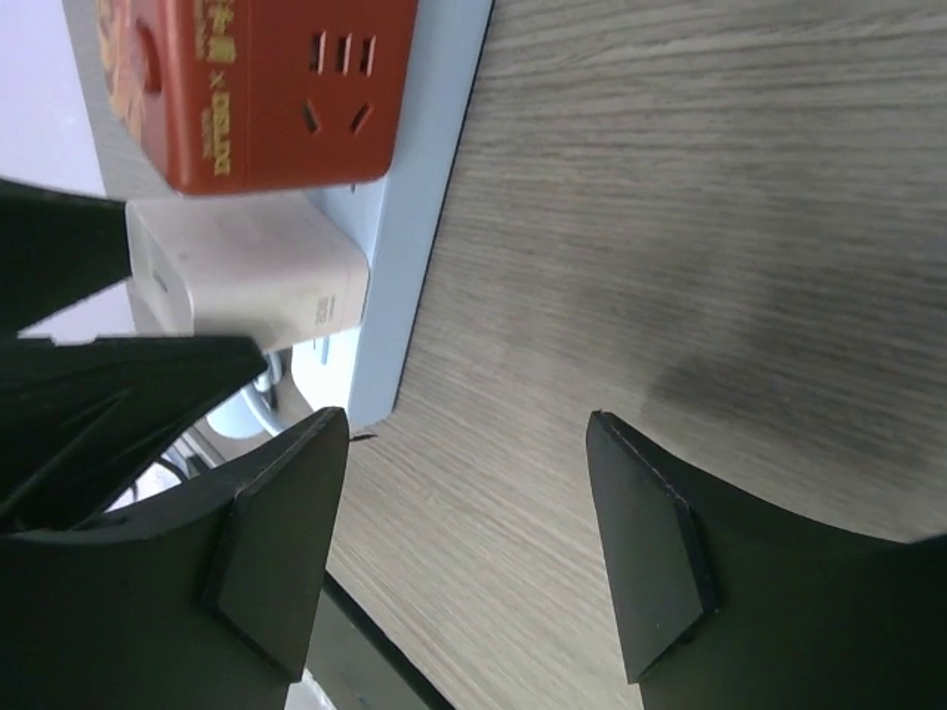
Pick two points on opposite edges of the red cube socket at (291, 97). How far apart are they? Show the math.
Physical size ≈ 7.4 cm
Endpoints: (110, 97), (401, 97)
Size in the image = 401 - 110 = 291 px
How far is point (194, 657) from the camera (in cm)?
7.2
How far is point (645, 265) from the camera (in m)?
0.143
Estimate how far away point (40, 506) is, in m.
0.149
